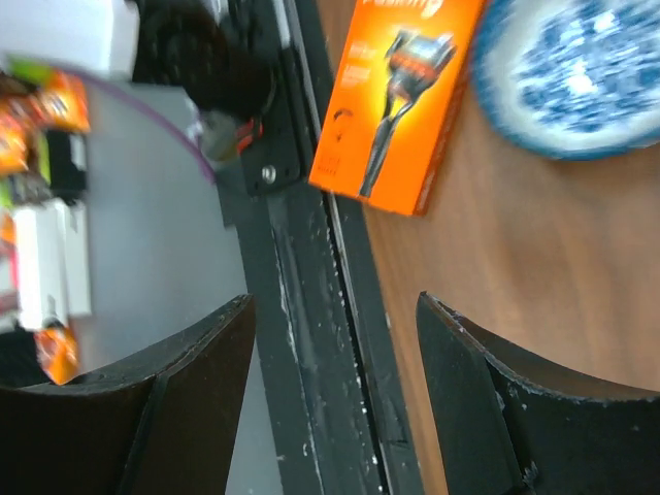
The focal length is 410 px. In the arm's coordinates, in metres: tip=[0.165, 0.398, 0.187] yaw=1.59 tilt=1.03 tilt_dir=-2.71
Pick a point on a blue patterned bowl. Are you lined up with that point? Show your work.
Blue patterned bowl: at (567, 69)
Spot straight below the gripper: (469, 283)
Offset right in the picture ≈ 0.068 m
Offset up in the picture ≈ 0.132 m
Picture right, in the arm's axes = (cos(yaw), sin(yaw)) = (cos(1.59), sin(1.59)) = (-0.019, 1.000)
Picture up, in the arm's axes = (-sin(yaw), cos(yaw)) = (-1.000, -0.019)
Move = offset right × picture right + offset up × picture up = 0.068 × (-0.019, 1.000) + 0.132 × (-1.000, -0.019) = (-0.133, 0.065) m
New position = tip + move = (0.165, 0.398) + (-0.133, 0.065) = (0.032, 0.463) m
Length of the move = √((-0.133)² + 0.065²) = 0.148 m
Lined up (within 0.02 m)? 0.148 ≥ 0.02, so no
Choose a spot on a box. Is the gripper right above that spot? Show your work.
Box: at (399, 85)
Spot straight below the gripper: (469, 283)
Offset right in the picture ≈ -0.041 m
Offset up in the picture ≈ 0.147 m
Picture right, in the arm's axes = (cos(yaw), sin(yaw)) = (cos(1.59), sin(1.59)) = (-0.019, 1.000)
Picture up, in the arm's axes = (-sin(yaw), cos(yaw)) = (-1.000, -0.019)
Move = offset right × picture right + offset up × picture up = -0.041 × (-0.019, 1.000) + 0.147 × (-1.000, -0.019) = (-0.146, -0.044) m
New position = tip + move = (0.165, 0.398) + (-0.146, -0.044) = (0.019, 0.354) m
Length of the move = √((-0.146)² + (-0.044)²) = 0.152 m
Lined up (within 0.02 m)? 0.152 ≥ 0.02, so no
